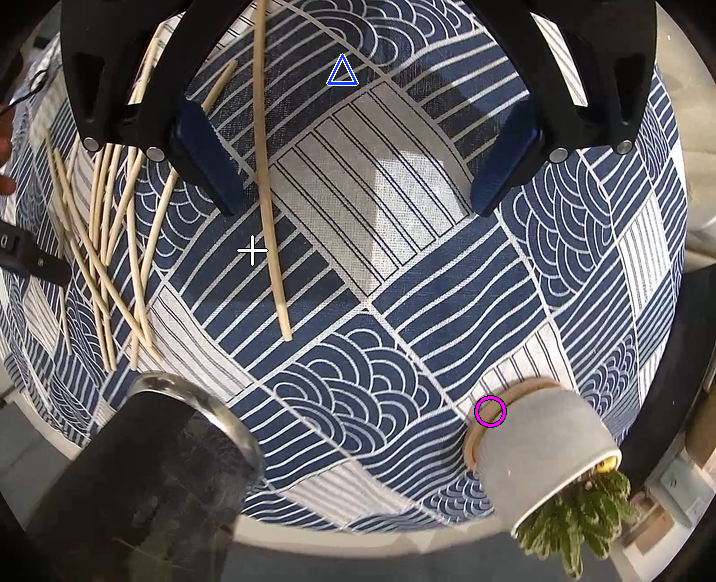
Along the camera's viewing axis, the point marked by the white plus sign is 121 mm out.
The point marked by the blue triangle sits 98 mm from the camera.
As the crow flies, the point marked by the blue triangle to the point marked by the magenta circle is 197 mm.
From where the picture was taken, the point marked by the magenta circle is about 136 mm away.
